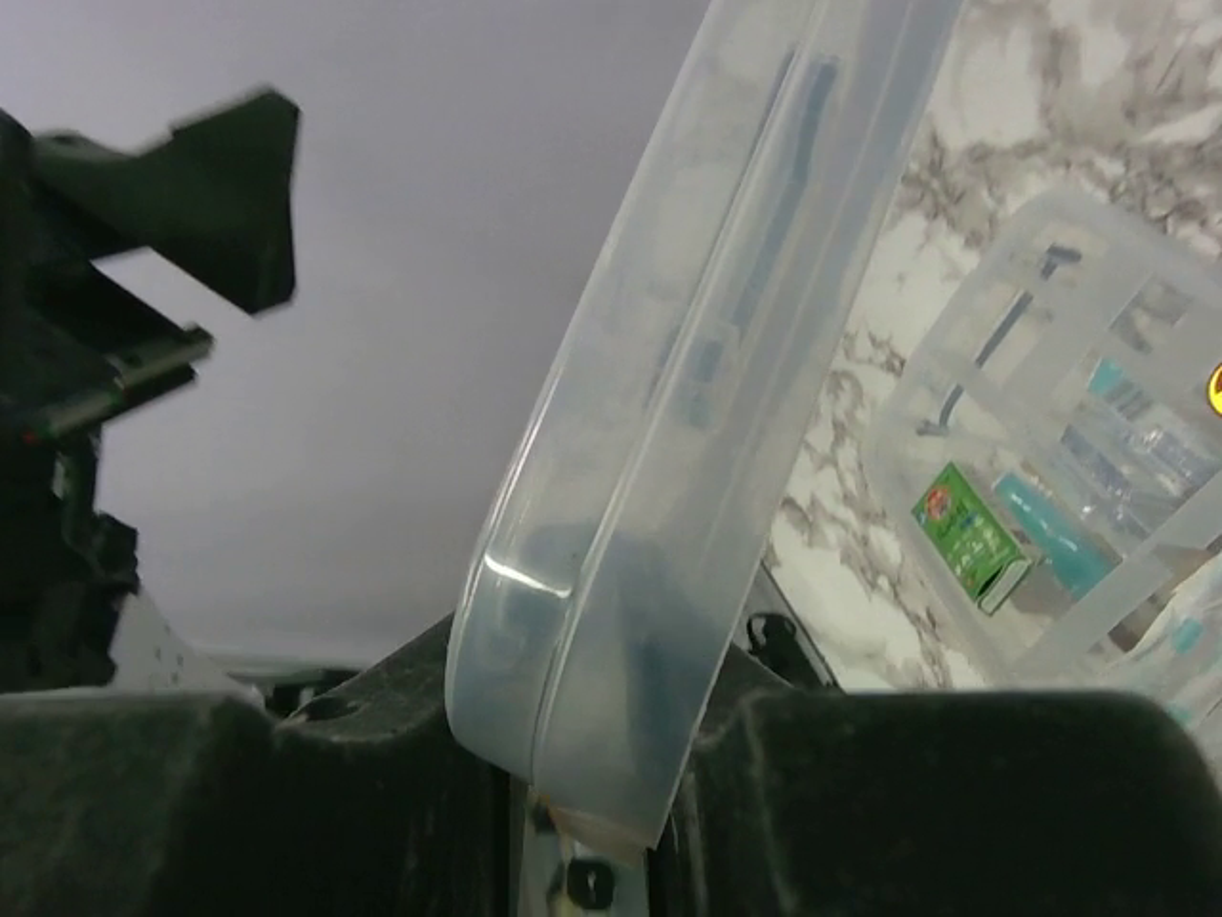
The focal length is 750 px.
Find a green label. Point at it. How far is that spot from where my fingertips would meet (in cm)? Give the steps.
Where the fingertips would meet: pixel (580, 554), depth: about 14.9 cm
Green label: pixel (978, 545), depth: about 32.1 cm
Forward = object depth - fingertip depth = 32.1 - 14.9 = 17.2 cm
Right of the fingertips: about 16.3 cm
Down from the fingertips: about 1.8 cm
Distance = sqrt(forward^2 + right^2 + down^2) = sqrt(17.2^2 + 16.3^2 + 1.8^2) = 23.8 cm
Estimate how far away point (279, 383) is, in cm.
64.0
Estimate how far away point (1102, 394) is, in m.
0.287
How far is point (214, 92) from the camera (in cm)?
52.4
